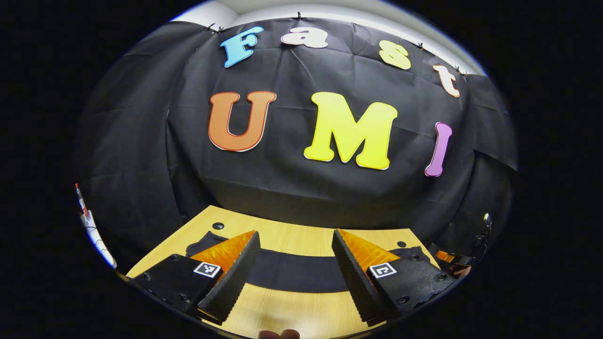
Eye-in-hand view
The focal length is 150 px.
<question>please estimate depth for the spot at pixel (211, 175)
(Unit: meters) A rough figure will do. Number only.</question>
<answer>0.64</answer>
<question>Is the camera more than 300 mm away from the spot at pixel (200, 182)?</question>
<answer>yes</answer>
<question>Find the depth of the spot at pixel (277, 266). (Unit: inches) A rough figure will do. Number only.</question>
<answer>16</answer>
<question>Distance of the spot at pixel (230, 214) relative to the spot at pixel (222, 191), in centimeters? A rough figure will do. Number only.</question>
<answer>14</answer>
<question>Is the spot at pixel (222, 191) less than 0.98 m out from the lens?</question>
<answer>yes</answer>
